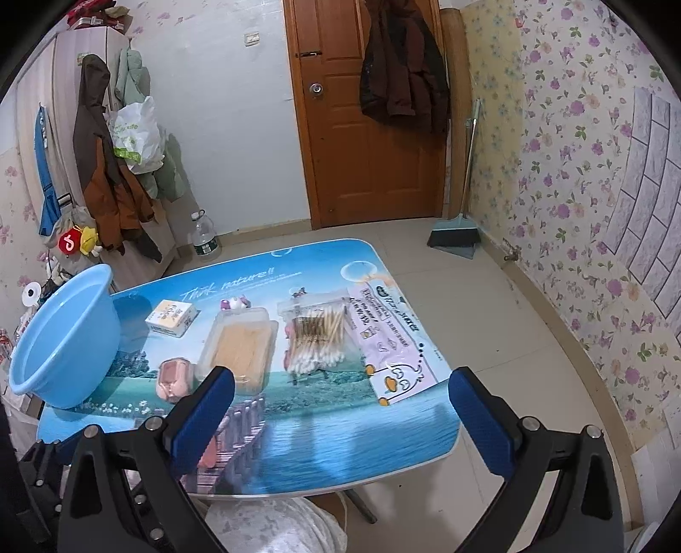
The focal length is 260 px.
From where the picture was taken, the surface at [203, 235] is about 148.3 cm away.
Comparing the surface at [223, 295] with the surface at [544, 219], the nearer to the camera is the surface at [223, 295].
As the crow flies, the surface at [378, 238] to the surface at [223, 295] is 131.6 cm.
The surface at [378, 238] appears at a camera distance of 155.6 cm.
Seen from the camera, the surface at [406, 160] lies further off than the surface at [496, 204] by about 26.4 cm.
Between the surface at [496, 204] and the surface at [203, 235], the distance is 176.5 cm.
Judging by eye, the surface at [243, 441] is 18.1 cm from the camera.
A straight line from the surface at [406, 160] to the surface at [544, 219] would be 91.9 cm long.
